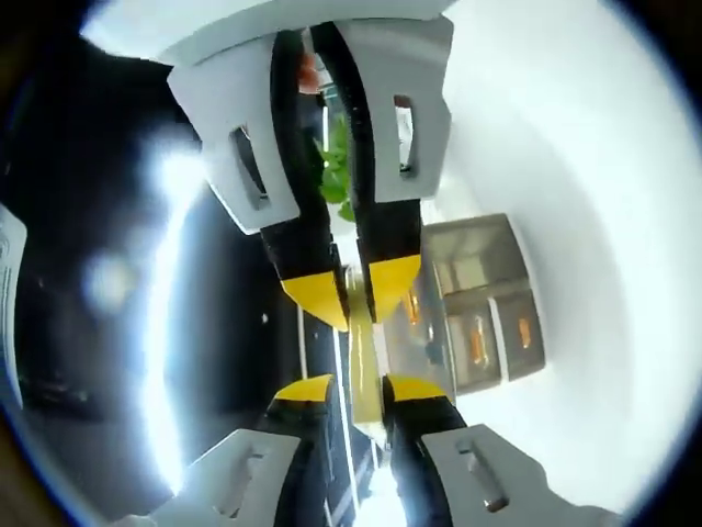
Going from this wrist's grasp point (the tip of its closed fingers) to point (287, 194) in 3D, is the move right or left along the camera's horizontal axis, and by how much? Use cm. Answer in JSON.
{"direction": "left", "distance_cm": 1.7}

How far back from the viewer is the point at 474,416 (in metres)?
0.543

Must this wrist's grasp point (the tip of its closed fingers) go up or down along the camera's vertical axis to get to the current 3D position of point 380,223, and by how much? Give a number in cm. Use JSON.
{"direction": "up", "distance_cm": 6.5}

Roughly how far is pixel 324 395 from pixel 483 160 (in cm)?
39.6

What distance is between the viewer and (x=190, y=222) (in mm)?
1988

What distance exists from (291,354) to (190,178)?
2.702 meters

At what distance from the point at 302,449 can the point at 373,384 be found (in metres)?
0.036

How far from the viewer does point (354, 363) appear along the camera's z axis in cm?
8.6

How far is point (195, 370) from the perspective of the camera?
1.650 m

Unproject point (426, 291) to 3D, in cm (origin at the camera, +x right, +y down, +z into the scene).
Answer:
(6.7, 2.3, 21.6)

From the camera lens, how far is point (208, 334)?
1.952m

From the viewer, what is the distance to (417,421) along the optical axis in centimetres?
6.2

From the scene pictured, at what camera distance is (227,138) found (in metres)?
0.051

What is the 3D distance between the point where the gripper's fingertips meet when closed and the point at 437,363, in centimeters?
11.2

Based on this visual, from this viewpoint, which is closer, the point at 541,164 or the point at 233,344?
the point at 541,164

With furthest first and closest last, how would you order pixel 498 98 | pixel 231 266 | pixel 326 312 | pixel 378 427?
1. pixel 231 266
2. pixel 498 98
3. pixel 326 312
4. pixel 378 427

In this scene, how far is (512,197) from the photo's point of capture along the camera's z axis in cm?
25.9

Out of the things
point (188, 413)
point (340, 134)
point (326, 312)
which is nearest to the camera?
point (326, 312)

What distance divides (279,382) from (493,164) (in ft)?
10.708

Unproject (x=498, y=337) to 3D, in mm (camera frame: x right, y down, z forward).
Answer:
(170, 84, 231)

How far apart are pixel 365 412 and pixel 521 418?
39.3 centimetres

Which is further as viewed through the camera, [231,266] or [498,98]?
[231,266]

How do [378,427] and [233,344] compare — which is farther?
[233,344]

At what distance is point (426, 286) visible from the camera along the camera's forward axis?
0.715 ft

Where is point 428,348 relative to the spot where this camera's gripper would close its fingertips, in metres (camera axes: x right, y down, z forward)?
(0.070, 0.025, 0.076)

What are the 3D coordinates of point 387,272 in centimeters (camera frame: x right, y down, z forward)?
(1.2, 0.2, 8.6)

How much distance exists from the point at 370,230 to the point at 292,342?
3579 millimetres
